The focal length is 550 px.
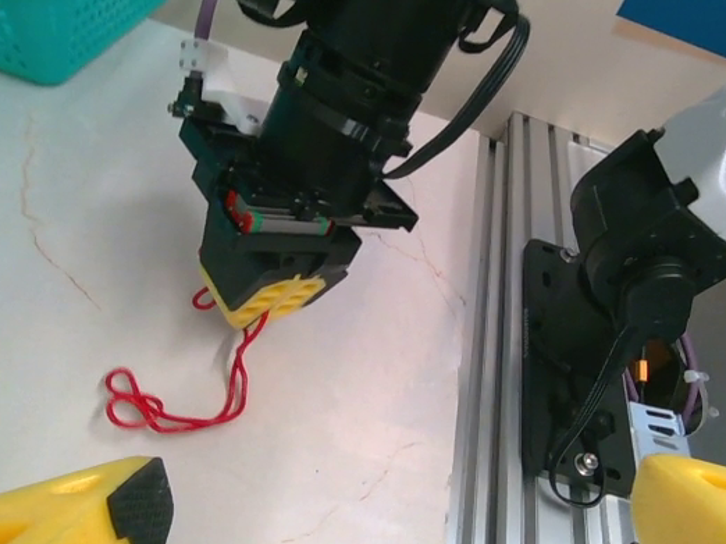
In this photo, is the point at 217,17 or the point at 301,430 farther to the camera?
the point at 217,17

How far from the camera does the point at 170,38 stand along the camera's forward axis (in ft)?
1.671

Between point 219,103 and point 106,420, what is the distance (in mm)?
165

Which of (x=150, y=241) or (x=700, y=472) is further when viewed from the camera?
(x=150, y=241)

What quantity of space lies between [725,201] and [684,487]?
0.670ft

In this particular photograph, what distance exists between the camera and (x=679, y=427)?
351 mm

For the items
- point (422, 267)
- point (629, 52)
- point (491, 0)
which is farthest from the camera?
point (629, 52)

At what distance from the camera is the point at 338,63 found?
209 mm

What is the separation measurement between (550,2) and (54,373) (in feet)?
1.654

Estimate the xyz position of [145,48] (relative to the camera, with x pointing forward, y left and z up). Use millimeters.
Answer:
(489, 190, 196)

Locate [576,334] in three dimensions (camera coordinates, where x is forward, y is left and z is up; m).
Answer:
(0.328, -0.131, -0.038)

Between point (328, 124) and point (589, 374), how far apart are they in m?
0.233

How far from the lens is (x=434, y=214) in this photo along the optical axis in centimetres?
43.6

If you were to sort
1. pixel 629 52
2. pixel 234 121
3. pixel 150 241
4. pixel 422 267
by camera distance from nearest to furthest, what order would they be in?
pixel 234 121, pixel 150 241, pixel 422 267, pixel 629 52

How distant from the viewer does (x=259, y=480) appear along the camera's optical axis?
26.9 centimetres

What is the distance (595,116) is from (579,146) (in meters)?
0.039

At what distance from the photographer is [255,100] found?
0.290 meters

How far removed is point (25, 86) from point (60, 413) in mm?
274

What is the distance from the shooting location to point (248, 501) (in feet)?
0.858

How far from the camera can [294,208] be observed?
22.4 centimetres

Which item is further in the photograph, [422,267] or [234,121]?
[422,267]

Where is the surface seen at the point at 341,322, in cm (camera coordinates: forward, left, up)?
(34.5, 1.3, -3.2)

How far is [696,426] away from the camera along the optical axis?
357mm
